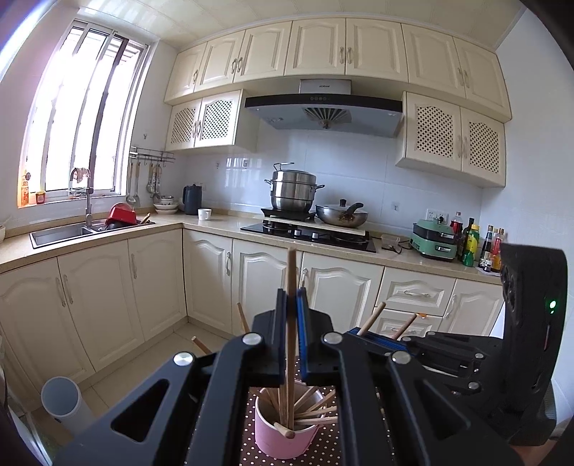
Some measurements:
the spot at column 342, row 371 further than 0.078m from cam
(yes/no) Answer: no
